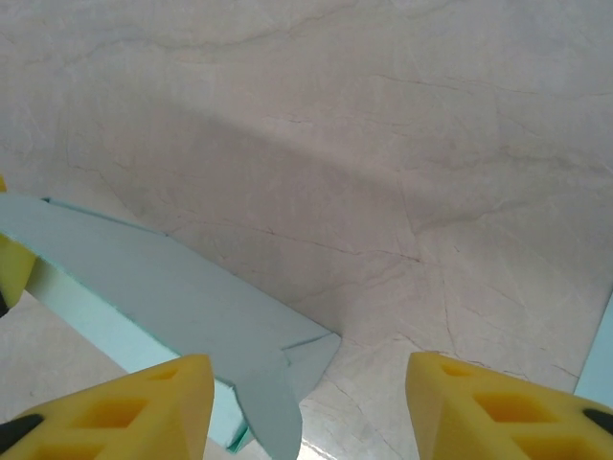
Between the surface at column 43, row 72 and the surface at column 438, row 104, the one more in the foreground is the surface at column 438, row 104.
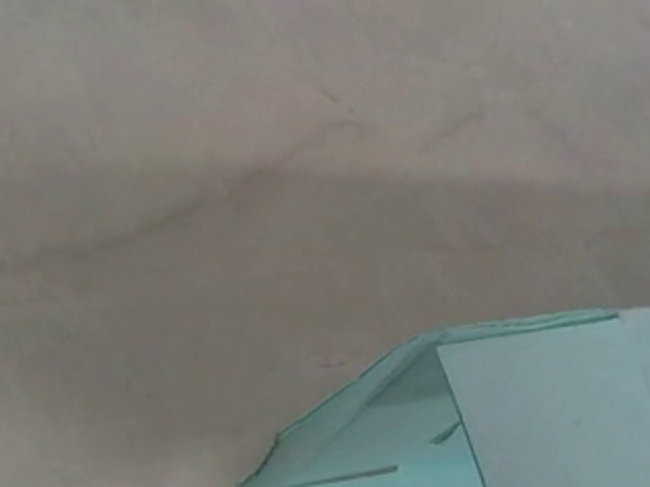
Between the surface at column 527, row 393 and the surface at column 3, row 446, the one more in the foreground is the surface at column 527, row 393.
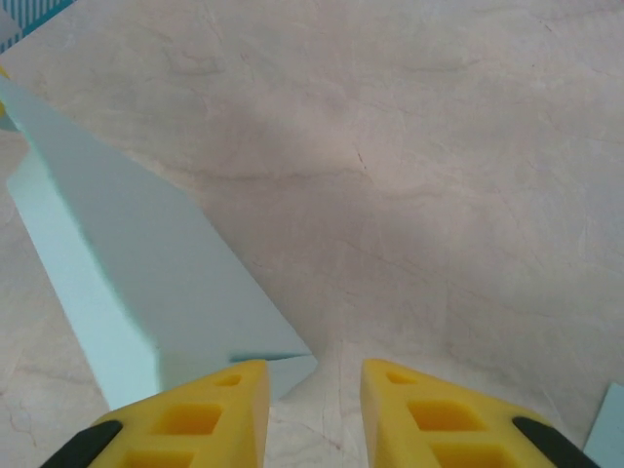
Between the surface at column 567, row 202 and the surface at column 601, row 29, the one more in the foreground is the surface at column 567, row 202.
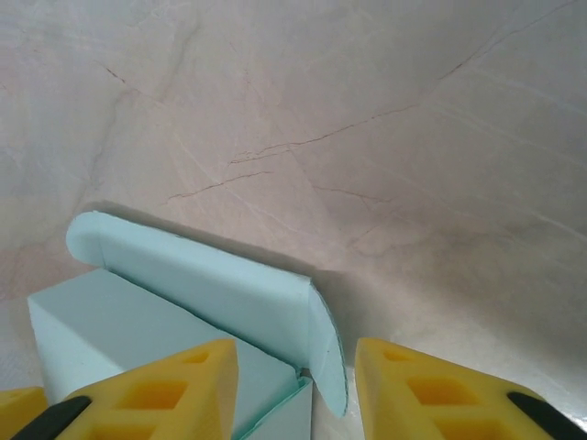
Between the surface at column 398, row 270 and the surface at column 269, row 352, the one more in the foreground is the surface at column 398, row 270.
